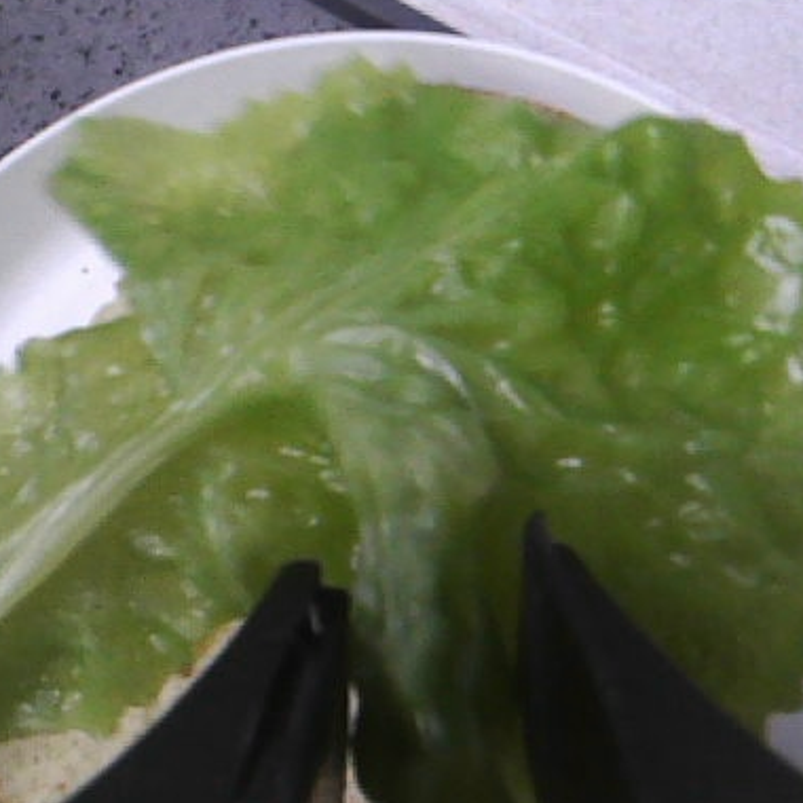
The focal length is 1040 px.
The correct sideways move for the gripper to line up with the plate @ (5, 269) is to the left.
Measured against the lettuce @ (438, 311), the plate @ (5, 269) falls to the left in the image.
